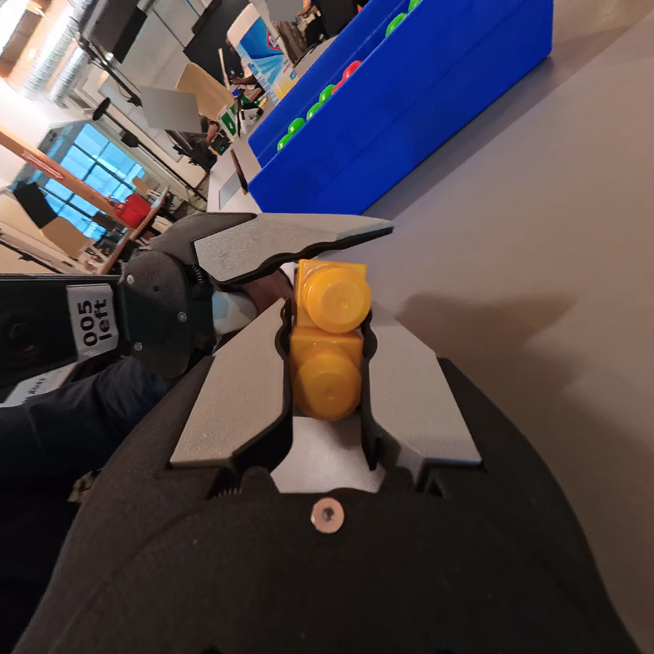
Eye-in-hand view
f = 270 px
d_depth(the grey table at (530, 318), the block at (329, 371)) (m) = 0.044
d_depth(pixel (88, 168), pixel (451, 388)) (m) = 4.870
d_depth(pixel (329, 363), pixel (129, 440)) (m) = 0.034
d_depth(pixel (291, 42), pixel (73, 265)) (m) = 1.083
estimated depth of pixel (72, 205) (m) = 4.948
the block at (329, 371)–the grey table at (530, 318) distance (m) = 0.117
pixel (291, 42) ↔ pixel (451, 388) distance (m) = 6.704
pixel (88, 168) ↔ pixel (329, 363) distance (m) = 7.093
